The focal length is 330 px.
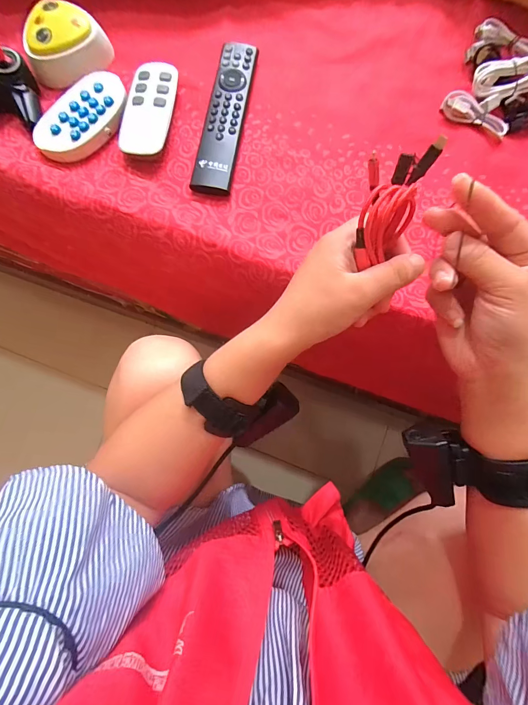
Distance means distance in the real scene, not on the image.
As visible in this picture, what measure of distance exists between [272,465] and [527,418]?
73.7 cm

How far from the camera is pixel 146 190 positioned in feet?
1.12

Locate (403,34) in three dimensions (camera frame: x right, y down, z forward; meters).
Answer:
(0.165, -0.375, 0.385)

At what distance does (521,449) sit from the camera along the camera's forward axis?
220 mm

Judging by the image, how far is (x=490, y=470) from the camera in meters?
0.24

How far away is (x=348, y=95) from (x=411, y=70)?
0.09 metres

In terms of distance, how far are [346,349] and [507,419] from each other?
10.36 inches

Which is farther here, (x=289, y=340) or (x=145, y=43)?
(x=145, y=43)

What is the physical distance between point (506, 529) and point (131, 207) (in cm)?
42.8

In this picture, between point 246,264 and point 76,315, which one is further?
point 76,315

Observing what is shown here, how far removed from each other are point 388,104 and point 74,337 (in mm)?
1315

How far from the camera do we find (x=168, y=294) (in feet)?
1.51

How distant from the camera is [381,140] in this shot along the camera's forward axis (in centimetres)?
35.4

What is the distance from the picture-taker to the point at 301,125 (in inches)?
14.08

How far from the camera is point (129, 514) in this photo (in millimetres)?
249

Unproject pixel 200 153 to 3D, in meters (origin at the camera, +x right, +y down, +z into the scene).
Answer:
(-0.067, -0.210, 0.345)

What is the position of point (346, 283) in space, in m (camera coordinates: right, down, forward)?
(0.056, -0.047, 0.224)

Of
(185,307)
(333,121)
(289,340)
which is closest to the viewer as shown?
(289,340)

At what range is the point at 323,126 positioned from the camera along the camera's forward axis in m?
0.36

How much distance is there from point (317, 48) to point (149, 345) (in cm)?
38.9

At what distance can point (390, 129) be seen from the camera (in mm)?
359

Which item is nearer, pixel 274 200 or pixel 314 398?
pixel 274 200

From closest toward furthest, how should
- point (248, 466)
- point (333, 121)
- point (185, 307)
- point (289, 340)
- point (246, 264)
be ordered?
1. point (289, 340)
2. point (246, 264)
3. point (333, 121)
4. point (185, 307)
5. point (248, 466)
